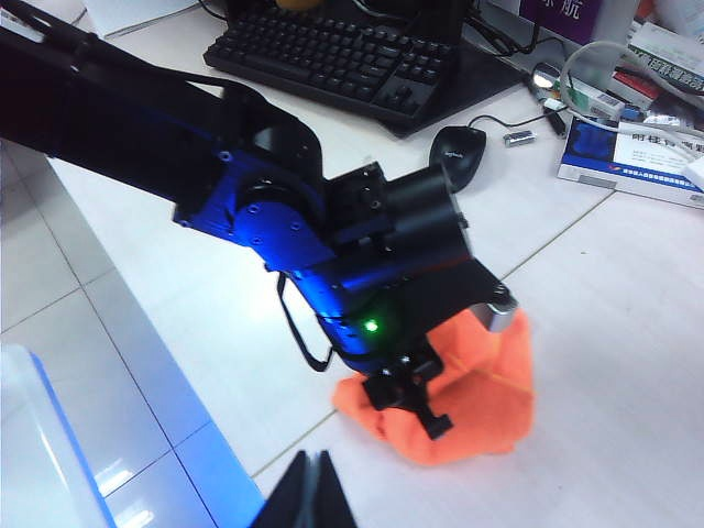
**Question:** Judge whether the point at column 421, row 32 lies more than 0.3m away from the camera.
**Answer:** yes

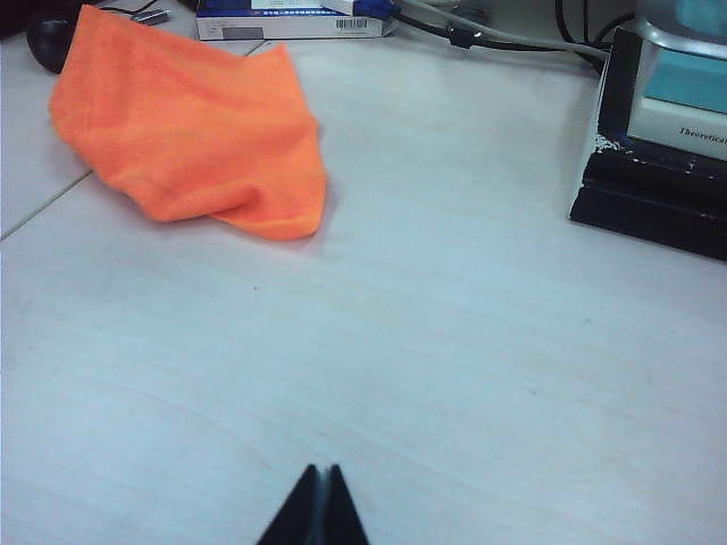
**Question:** Judge whether the point at column 306, row 228 lies more than 0.1m away from the camera.
**Answer:** yes

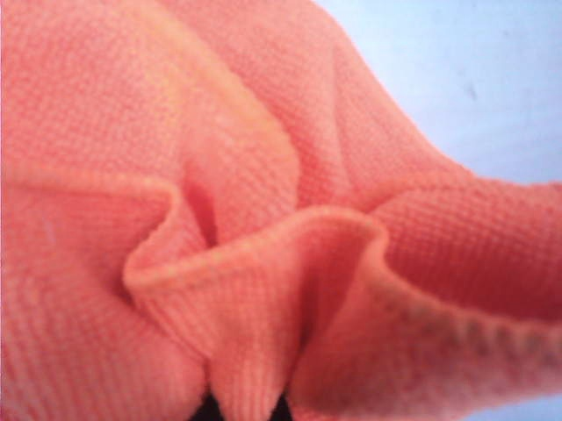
**Question:** Judge whether the point at column 528, row 74 lies more than 0.07m away from the camera.
**Answer:** yes

